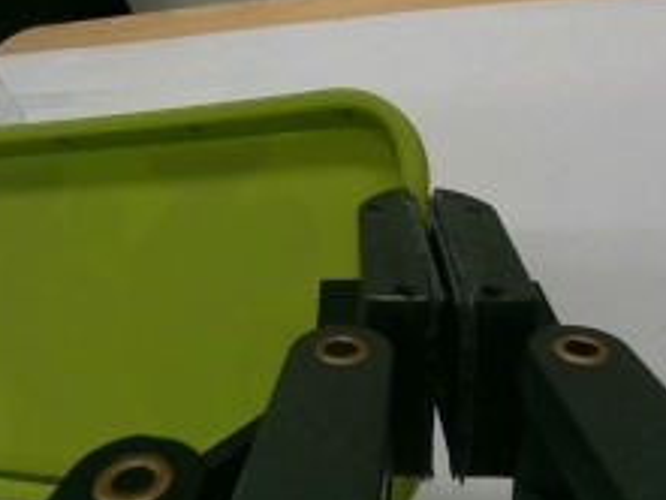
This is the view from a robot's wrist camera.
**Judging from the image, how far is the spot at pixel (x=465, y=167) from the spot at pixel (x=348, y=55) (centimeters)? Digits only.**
13.2

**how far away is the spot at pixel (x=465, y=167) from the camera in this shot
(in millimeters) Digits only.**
274

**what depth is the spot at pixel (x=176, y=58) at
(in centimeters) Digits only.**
43.8

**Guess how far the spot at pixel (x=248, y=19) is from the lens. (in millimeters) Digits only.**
505

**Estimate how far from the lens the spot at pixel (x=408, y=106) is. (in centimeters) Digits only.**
31.6

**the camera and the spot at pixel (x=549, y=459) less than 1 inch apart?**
no

